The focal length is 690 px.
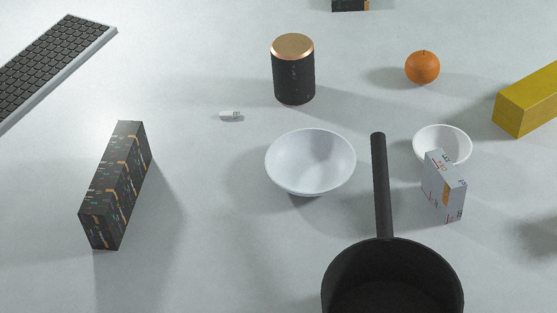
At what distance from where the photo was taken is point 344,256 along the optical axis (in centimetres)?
87.7

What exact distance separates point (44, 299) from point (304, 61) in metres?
0.548

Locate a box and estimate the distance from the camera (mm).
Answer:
(443,185), 974 mm

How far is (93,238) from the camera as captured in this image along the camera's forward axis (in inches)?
39.46

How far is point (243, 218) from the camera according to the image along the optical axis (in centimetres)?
104.4

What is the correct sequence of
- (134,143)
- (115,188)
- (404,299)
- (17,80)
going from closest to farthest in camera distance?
1. (404,299)
2. (115,188)
3. (134,143)
4. (17,80)

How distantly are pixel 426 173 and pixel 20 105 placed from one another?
730 mm

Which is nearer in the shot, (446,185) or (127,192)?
(446,185)

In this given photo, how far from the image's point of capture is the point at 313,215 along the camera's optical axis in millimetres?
1040

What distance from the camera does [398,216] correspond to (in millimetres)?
1028

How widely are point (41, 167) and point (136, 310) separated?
1.137ft

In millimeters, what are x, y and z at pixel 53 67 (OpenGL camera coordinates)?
(-430, 171, -1319)

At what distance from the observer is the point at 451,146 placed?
111.2 centimetres

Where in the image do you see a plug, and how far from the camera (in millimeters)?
(229, 115), 1197 millimeters

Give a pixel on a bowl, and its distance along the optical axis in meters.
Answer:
(310,161), 1.113 meters

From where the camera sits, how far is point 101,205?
38.21 inches

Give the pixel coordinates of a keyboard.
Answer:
(47, 63)

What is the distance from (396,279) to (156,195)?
0.398 metres

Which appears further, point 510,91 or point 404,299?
point 510,91

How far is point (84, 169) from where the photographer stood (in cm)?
114.0

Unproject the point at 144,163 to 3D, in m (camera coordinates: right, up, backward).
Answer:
(-0.216, -0.012, -1.112)
